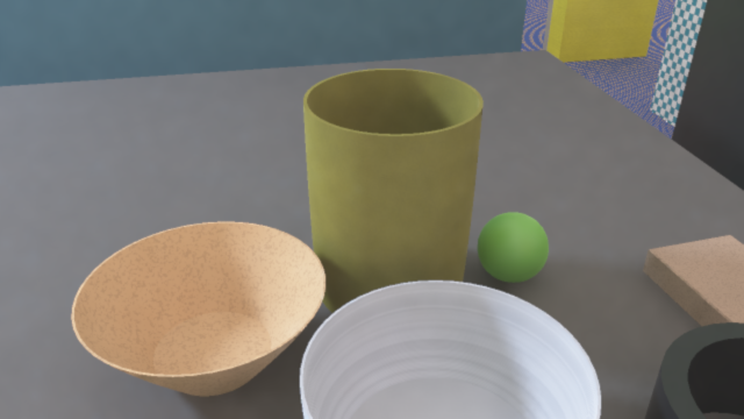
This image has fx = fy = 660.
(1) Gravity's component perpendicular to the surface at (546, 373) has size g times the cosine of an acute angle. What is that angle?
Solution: 75°.
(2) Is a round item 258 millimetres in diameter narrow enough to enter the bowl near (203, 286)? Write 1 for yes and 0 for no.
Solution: 0
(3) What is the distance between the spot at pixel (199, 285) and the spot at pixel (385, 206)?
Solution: 122 millimetres.
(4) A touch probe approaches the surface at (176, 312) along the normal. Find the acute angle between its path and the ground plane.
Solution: 37°.
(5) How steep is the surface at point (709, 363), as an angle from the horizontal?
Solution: 90°.
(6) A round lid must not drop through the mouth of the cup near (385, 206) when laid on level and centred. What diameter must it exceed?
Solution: 90 millimetres.
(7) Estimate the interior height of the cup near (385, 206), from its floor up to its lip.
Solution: 119 millimetres.
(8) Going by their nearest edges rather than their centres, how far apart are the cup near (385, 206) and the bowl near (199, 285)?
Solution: 9 millimetres.
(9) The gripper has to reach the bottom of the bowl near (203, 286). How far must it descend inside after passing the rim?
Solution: 41 millimetres.
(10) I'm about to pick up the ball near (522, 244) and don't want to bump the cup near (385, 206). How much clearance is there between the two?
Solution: 9 millimetres.
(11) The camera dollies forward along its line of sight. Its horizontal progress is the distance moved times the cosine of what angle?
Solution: 31°.
